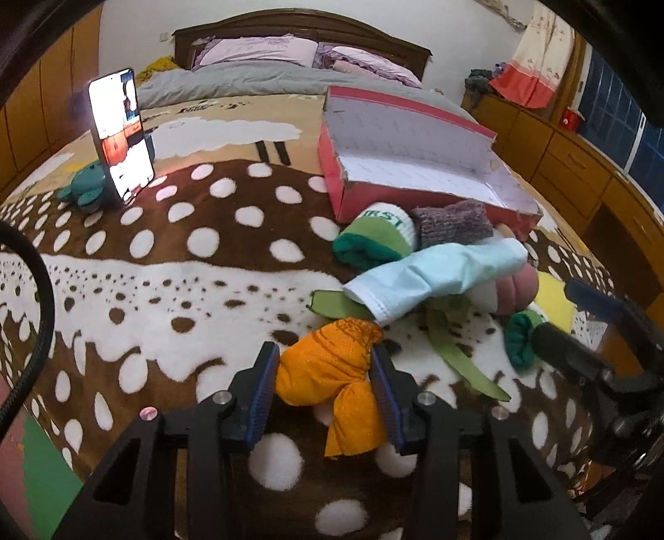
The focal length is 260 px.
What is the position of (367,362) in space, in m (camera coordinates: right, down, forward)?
(0.021, 0.036, 0.112)

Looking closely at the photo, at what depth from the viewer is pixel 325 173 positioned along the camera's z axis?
0.257 m

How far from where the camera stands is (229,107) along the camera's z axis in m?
0.519

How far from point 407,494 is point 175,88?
118.6cm

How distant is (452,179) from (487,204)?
13.1 centimetres

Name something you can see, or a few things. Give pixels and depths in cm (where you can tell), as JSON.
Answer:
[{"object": "dark window", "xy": [613, 108]}, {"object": "curtain", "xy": [535, 70]}, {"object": "low wooden dresser", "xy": [581, 165]}, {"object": "big bed", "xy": [174, 258], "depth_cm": 17.2}, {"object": "dark wooden headboard", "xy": [299, 29]}]

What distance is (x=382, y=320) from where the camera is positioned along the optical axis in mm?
128

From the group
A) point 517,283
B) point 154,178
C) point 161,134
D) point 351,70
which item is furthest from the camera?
point 351,70

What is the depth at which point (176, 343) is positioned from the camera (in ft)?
0.450

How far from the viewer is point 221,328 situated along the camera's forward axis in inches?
5.72

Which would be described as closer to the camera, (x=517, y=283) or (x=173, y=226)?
(x=517, y=283)

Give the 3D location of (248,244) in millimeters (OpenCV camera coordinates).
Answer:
(-55, -30, 186)

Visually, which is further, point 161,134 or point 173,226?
point 161,134

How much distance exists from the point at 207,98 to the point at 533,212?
0.998 meters

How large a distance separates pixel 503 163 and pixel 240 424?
445 mm

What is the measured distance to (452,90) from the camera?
155.5 cm

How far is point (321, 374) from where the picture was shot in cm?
10.7

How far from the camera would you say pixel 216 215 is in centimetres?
20.0
